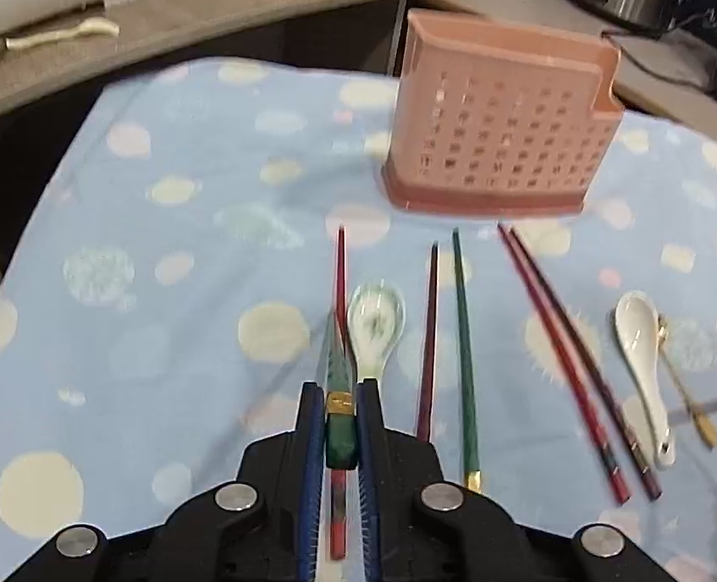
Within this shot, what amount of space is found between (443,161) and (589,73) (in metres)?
0.132

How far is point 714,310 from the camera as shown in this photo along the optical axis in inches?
15.16

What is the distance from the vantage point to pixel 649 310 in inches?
14.08

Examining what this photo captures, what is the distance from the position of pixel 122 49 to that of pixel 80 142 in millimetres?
113

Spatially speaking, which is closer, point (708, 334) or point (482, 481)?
point (482, 481)

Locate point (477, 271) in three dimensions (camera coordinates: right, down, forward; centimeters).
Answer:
(9.0, -1.5, 38.7)

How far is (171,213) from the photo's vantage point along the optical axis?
0.385 metres

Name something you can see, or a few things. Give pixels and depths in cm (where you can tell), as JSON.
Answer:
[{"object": "utensil caddy", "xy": [500, 144], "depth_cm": 37.4}, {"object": "blue spotted tablecloth", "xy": [136, 355], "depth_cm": 30.2}, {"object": "red chopstick", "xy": [339, 288], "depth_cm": 34.8}, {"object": "green chopstick", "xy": [337, 381]}, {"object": "patterned ceramic spoon", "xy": [377, 330], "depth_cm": 33.8}, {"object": "gold spoon", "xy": [704, 428], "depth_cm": 30.9}]

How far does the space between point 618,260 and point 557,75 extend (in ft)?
0.569

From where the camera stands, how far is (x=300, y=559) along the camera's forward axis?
0.218ft

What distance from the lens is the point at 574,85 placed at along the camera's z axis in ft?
1.094

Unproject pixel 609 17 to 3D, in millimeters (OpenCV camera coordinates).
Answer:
(507, -535, 848)

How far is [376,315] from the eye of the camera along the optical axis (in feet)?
1.132

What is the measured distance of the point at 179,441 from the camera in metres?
0.271

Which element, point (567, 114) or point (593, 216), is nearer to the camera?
point (567, 114)

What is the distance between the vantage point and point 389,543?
0.229ft

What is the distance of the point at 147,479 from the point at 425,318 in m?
0.205

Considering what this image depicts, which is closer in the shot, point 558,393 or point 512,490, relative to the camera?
point 512,490
